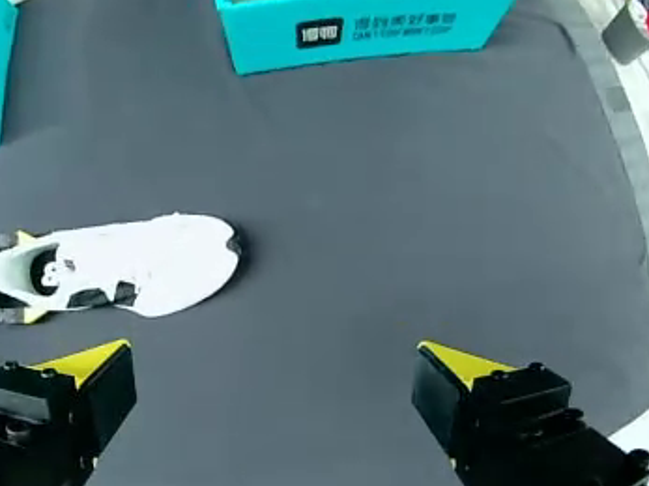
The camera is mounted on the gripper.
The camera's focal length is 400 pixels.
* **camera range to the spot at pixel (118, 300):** 0.384 m.
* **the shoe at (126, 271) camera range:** 0.373 m.
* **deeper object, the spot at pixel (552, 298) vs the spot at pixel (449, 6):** The spot at pixel (552, 298).
